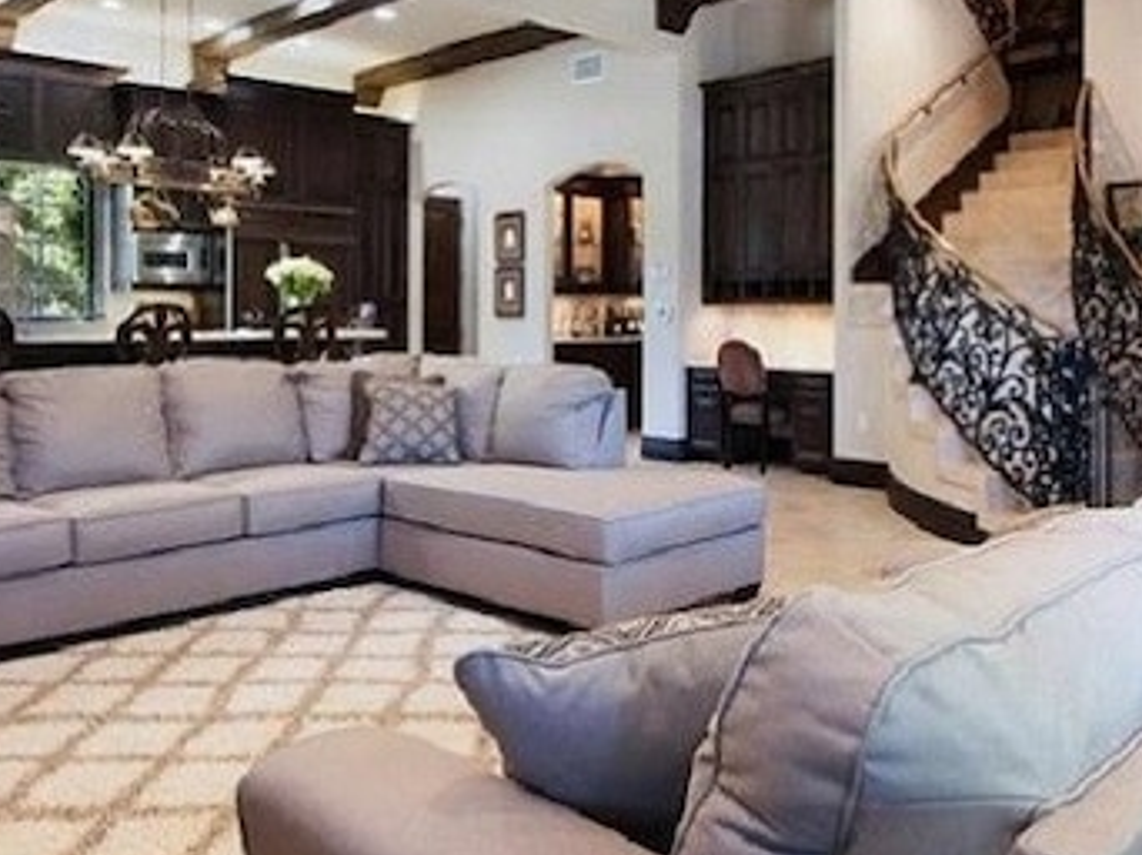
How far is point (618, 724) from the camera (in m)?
1.217
